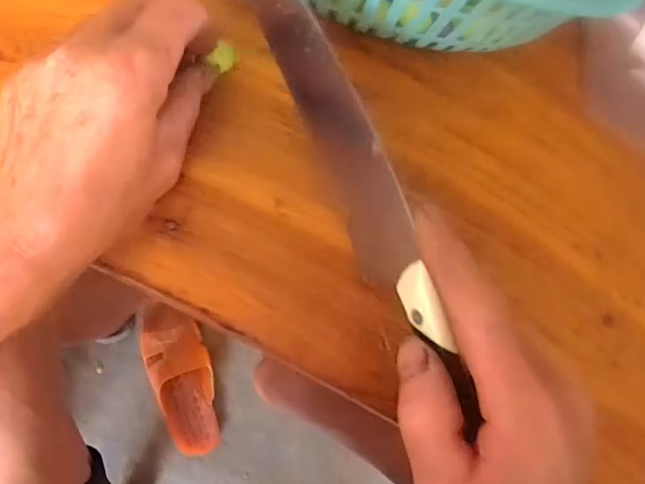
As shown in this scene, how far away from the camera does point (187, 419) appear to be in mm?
804

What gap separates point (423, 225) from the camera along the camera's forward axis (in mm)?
200

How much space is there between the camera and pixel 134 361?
816 millimetres

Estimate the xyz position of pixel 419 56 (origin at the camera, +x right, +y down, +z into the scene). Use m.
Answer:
(0.062, -0.106, 0.296)

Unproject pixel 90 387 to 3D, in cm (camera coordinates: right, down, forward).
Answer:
(-38.3, 24.1, 81.4)

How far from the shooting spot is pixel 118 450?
2.591ft

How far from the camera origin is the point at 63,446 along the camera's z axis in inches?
12.88

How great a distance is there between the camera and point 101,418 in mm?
803

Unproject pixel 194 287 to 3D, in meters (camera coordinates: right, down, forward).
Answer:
(-0.057, 0.020, 0.233)

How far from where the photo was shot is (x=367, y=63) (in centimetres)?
28.5

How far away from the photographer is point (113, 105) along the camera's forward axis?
179 mm

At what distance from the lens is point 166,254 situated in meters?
0.234
